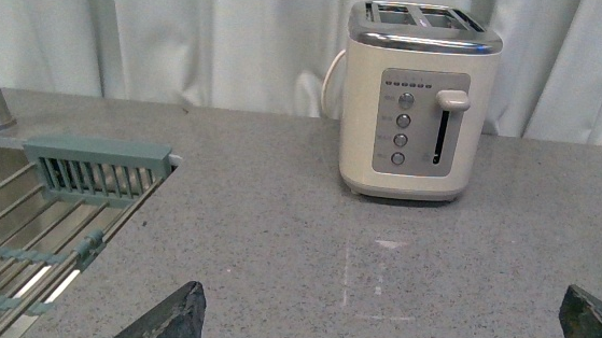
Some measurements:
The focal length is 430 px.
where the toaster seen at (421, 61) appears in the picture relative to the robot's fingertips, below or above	Above.
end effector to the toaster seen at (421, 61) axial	34 cm.
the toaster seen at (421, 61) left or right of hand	Right.
